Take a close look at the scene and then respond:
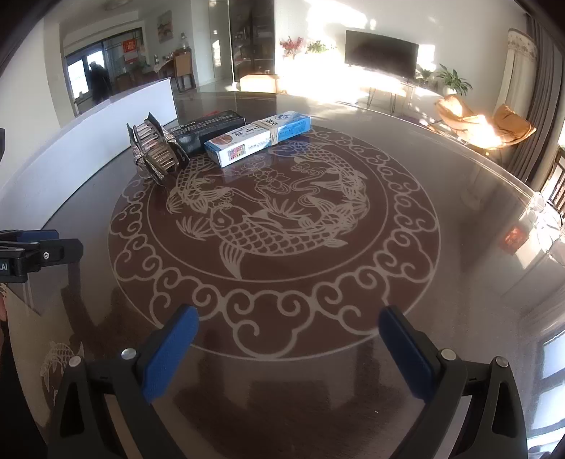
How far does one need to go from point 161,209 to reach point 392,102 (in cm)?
270.0

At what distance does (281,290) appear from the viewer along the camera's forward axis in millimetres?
138

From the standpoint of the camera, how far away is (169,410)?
8.2cm

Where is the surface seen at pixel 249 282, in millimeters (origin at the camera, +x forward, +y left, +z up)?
(142, 22, -34)

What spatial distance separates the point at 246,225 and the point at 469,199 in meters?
0.267

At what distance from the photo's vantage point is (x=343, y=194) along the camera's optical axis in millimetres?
203

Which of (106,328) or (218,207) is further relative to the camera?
(218,207)

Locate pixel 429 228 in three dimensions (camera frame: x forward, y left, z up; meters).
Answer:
(0.172, -0.135, 0.003)

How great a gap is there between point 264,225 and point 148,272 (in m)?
0.101

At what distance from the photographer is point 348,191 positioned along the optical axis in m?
0.207

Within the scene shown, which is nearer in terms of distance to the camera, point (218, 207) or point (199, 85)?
point (218, 207)

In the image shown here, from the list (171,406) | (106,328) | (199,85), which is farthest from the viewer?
(199,85)

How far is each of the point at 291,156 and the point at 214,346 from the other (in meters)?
0.215

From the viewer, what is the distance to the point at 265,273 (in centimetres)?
14.7

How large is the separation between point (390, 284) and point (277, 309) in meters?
0.078

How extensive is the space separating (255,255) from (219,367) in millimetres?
81

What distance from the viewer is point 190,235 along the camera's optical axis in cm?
17.2

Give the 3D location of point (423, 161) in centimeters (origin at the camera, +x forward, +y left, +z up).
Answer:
(26.0, -20.0, 10.0)

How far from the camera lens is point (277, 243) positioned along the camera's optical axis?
164 millimetres

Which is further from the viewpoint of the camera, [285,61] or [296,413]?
[285,61]

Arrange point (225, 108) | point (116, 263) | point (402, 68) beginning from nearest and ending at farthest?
point (116, 263) < point (225, 108) < point (402, 68)

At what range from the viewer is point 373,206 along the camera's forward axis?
19.1 cm

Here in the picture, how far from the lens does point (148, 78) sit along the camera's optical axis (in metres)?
3.099
